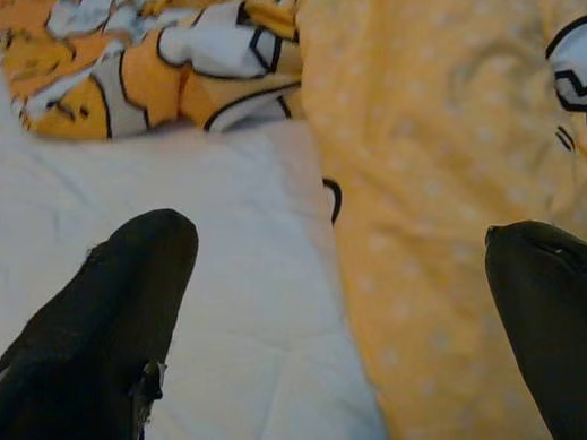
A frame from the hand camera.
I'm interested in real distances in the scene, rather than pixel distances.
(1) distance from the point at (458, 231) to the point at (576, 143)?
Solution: 122 mm
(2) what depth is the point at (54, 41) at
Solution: 612 mm
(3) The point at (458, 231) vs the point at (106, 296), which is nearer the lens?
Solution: the point at (106, 296)
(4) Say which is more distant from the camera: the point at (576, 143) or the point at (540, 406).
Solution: the point at (576, 143)
